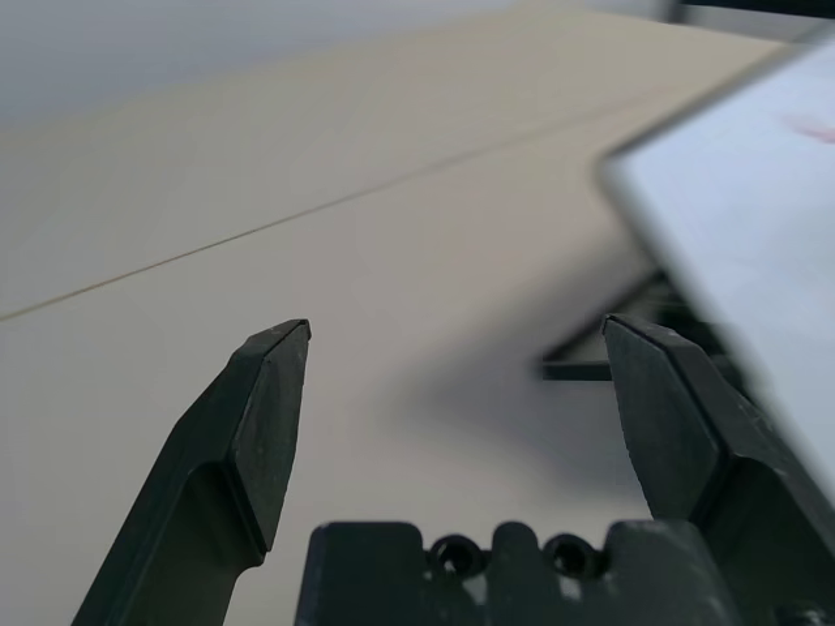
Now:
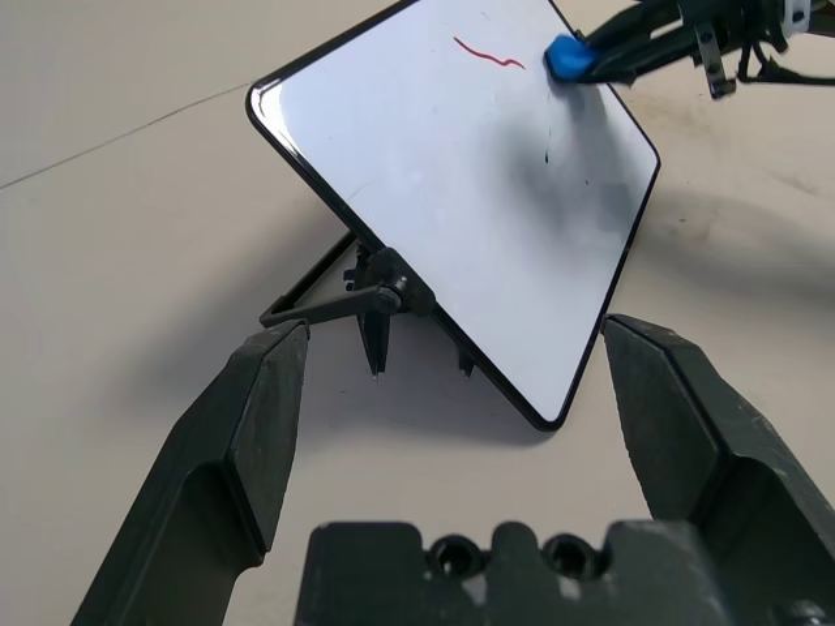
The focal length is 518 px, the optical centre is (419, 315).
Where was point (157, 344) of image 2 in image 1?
[441, 373]
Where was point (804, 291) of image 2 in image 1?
out of view
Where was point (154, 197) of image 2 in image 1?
[440, 241]
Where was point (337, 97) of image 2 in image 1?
[678, 173]
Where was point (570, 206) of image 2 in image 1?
out of view
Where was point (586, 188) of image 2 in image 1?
out of view
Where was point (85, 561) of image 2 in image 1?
hidden
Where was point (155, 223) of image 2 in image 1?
[441, 264]
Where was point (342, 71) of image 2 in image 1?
[684, 149]
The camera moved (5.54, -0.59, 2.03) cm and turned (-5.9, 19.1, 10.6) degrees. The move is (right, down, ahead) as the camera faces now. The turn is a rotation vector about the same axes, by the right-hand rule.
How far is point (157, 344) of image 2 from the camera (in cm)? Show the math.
Same point in image 1: (441, 373)
Lens distortion: small
Corrected for the turn = (441, 373) rotated by (5.9, -19.1, -10.6) degrees = (271, 332)
Disparity in x = 271 - 157 = 114 px
Pixels from centre = 271 - 419 = -148 px
Depth = (focal length × move right - pixels from centre × move ahead) / disparity = (518 × 5.54 - (-148) × 2.03) / 114 = (2869.72 - (-300.44)) / 114 = 3170.16 / 114 = 27.8 cm
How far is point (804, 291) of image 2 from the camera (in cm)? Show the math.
Same point in image 1: out of view, so can't triangulate
Estimated depth ≈ 32.3 cm
